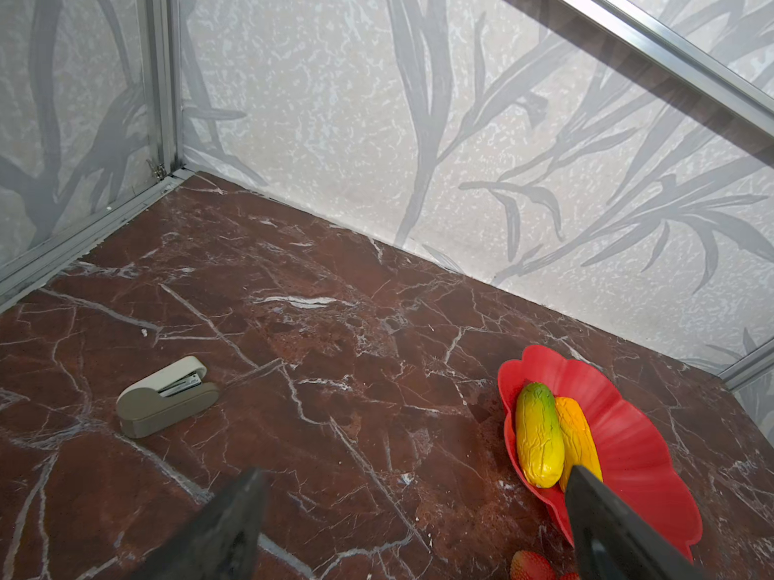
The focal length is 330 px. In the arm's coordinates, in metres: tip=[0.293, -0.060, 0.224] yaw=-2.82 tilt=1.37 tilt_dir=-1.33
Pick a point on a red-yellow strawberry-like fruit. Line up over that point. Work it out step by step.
Red-yellow strawberry-like fruit: pixel (530, 571)
Spot straight below the gripper: below the image
Offset right in the image ~ 0.186 m
Offset up in the image ~ 0.038 m
Image right, in the arm's axes = (cos(yaw), sin(yaw)) = (cos(-2.82), sin(-2.82)) = (-0.949, -0.316)
Image up, in the arm's axes = (-sin(yaw), cos(yaw)) = (0.316, -0.949)
Move = offset right * image right + offset up * image up = 0.186 * (-0.949, -0.316) + 0.038 * (0.316, -0.949) = (-0.165, -0.095) m
Target = tip + move = (0.293, -0.060) + (-0.165, -0.095) = (0.128, -0.155) m
Distance to move = sqrt((-0.165)**2 + (-0.095)**2) = 0.190 m
Lined up before moving (within 0.02 m)? 0.190 >= 0.02, so no
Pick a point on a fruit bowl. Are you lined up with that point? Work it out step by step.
Fruit bowl: pixel (639, 474)
Spot straight below the gripper: below the image
Offset right in the image ~ 0.384 m
Offset up in the image ~ 0.147 m
Image right, in the arm's axes = (cos(yaw), sin(yaw)) = (cos(-2.82), sin(-2.82)) = (-0.949, -0.316)
Image up, in the arm's axes = (-sin(yaw), cos(yaw)) = (0.316, -0.949)
Move = offset right * image right + offset up * image up = 0.384 * (-0.949, -0.316) + 0.147 * (0.316, -0.949) = (-0.318, -0.261) m
Target = tip + move = (0.293, -0.060) + (-0.318, -0.261) = (-0.025, -0.321) m
Distance to move = sqrt((-0.318)**2 + (-0.261)**2) = 0.411 m
Lined up (within 0.02 m)? 0.411 >= 0.02, so no
